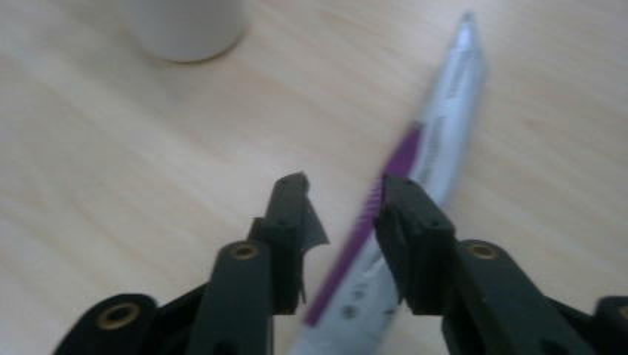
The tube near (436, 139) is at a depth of 166 millimetres.
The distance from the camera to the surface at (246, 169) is 168 millimetres.
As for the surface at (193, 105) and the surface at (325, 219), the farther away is the surface at (193, 105).
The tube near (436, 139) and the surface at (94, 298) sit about 178 millimetres from each other.
